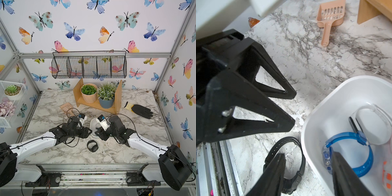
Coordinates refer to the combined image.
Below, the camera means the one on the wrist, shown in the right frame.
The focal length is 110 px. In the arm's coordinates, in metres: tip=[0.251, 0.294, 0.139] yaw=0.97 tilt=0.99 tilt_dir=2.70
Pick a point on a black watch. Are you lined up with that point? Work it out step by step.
Black watch: pixel (273, 150)
Spot straight below the gripper: (316, 161)
Offset right in the image: about -0.092 m
Offset up in the image: about 0.018 m
Image right, in the arm's axes = (cos(yaw), sin(yaw)) = (cos(0.97), sin(0.97)) = (0.565, 0.825)
Image up, in the arm's axes = (-sin(yaw), cos(yaw)) = (-0.825, 0.565)
Move = offset right * image right + offset up * image up = -0.092 * (0.565, 0.825) + 0.018 * (-0.825, 0.565) = (-0.067, -0.066) m
Target = tip + move = (0.251, 0.294) + (-0.067, -0.066) = (0.184, 0.228) m
Distance to move = sqrt((-0.067)^2 + (-0.066)^2) = 0.094 m
Lined up (within 0.02 m)? 0.094 >= 0.02, so no
